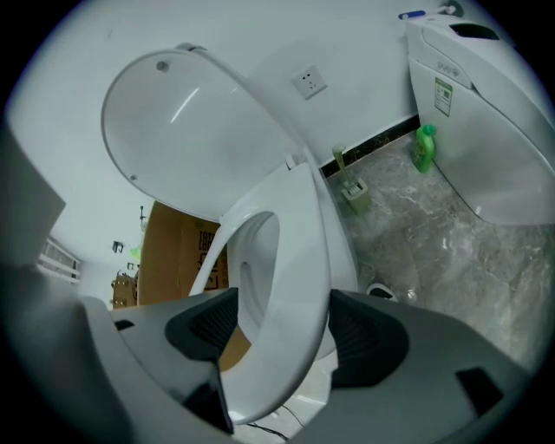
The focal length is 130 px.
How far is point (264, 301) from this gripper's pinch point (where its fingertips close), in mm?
312

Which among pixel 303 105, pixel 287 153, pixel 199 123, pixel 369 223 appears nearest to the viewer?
pixel 199 123

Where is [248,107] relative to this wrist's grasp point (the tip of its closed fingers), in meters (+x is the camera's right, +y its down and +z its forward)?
(-0.041, -0.238, 0.056)

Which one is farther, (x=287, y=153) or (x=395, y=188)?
(x=395, y=188)

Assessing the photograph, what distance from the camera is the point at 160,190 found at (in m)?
0.27

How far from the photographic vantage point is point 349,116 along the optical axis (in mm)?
385

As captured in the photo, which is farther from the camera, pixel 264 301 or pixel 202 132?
pixel 264 301

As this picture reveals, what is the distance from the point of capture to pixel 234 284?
364 millimetres

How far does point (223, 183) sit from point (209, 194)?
58 mm

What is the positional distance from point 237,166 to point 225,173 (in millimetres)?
35

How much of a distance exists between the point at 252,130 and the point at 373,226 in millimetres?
548

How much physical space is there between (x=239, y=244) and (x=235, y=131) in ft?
1.00

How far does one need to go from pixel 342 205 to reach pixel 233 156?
53.0cm

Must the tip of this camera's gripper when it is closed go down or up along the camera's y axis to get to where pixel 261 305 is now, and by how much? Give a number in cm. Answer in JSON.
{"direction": "down", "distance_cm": 18.8}

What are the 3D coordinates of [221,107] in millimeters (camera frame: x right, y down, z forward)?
(-91, -184, 156)

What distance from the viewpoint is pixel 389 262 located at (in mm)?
405

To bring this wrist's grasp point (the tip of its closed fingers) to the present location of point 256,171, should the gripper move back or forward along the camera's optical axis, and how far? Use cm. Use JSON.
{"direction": "forward", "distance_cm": 17.3}

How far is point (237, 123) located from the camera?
184mm

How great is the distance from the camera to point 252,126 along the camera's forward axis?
0.19 meters

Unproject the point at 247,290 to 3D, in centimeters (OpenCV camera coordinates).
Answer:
(-9.5, 19.6, 36.3)

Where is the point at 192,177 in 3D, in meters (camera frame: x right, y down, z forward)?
(-0.200, -0.110, 0.263)

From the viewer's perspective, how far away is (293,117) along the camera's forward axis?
1.254 ft

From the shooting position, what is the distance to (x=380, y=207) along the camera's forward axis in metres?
0.47

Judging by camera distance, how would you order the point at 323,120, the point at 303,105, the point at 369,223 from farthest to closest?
the point at 369,223, the point at 323,120, the point at 303,105

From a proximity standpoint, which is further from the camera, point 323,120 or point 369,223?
point 369,223

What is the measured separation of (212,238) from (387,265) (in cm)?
69.3

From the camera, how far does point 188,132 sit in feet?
0.58
